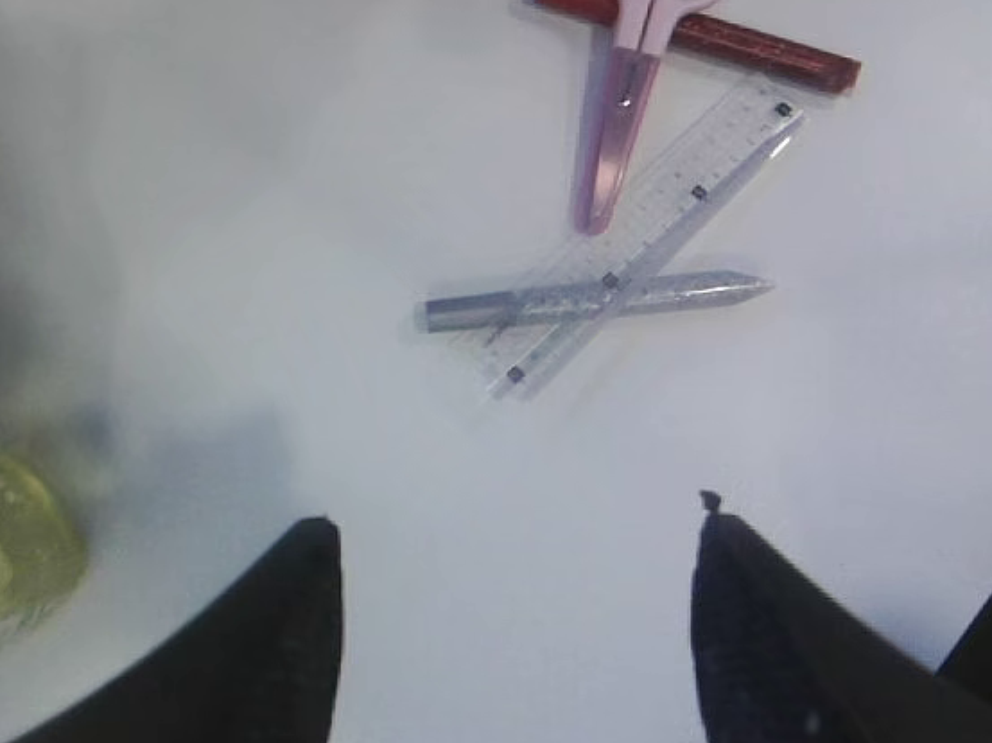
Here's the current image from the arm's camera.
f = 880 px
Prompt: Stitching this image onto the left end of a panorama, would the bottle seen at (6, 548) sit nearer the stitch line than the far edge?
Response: no

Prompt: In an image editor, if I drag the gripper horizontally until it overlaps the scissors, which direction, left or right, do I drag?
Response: right

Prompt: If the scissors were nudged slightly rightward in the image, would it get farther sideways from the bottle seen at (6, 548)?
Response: yes

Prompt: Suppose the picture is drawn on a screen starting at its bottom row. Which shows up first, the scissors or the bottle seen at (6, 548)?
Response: the bottle

